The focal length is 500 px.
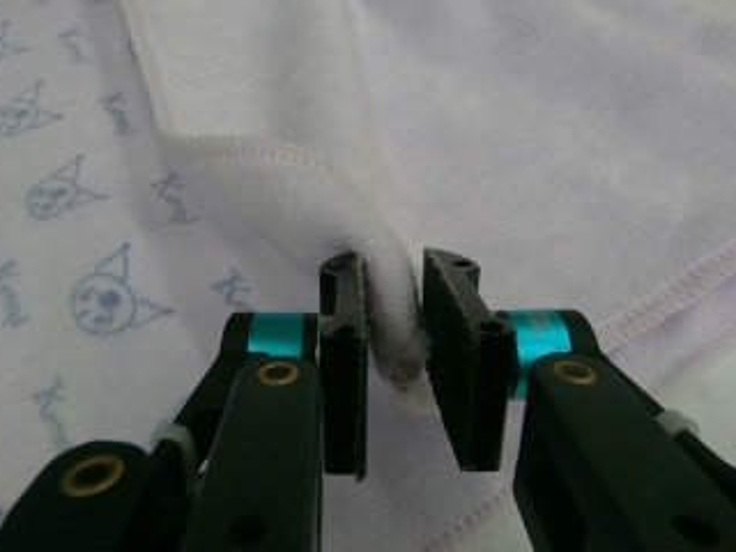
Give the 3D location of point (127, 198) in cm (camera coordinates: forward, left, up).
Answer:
(15.9, 7.9, 2.5)

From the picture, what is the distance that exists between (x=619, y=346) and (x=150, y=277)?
127 mm

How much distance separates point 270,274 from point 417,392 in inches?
2.19

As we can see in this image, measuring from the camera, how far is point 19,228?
0.515 ft

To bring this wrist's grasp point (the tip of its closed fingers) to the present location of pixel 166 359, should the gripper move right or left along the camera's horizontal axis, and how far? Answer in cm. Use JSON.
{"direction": "left", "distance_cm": 5.7}

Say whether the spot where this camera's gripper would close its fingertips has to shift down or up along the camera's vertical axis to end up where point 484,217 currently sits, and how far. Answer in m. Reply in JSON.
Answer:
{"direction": "up", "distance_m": 0.024}

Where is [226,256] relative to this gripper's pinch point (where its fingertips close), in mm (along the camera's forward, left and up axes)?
(27, 43, 12)

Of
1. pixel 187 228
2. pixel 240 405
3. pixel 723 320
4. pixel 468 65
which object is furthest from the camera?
pixel 468 65

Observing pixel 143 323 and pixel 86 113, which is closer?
pixel 143 323

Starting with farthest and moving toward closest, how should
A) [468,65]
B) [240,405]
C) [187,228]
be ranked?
[468,65] → [187,228] → [240,405]

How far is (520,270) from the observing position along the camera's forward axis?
139 millimetres

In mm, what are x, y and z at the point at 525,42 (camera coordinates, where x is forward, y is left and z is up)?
(184, -57, 85)

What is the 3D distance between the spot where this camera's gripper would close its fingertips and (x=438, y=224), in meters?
0.043

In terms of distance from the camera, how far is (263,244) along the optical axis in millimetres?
143

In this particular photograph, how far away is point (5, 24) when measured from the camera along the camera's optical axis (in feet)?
0.712

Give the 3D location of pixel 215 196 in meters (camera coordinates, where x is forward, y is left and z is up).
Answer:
(0.157, 0.049, 0.025)

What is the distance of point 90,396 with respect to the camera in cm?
12.8

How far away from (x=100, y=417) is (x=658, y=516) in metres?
0.124

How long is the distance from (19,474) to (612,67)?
21.7cm

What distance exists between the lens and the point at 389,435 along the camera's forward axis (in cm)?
9.8

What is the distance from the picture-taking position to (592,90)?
170mm

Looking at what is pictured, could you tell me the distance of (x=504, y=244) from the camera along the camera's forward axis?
0.470ft

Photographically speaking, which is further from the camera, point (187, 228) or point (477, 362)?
point (187, 228)

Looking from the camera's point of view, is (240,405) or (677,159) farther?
(677,159)

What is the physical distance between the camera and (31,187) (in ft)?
0.543

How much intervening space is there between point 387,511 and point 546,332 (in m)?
0.058

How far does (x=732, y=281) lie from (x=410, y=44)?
0.425 ft
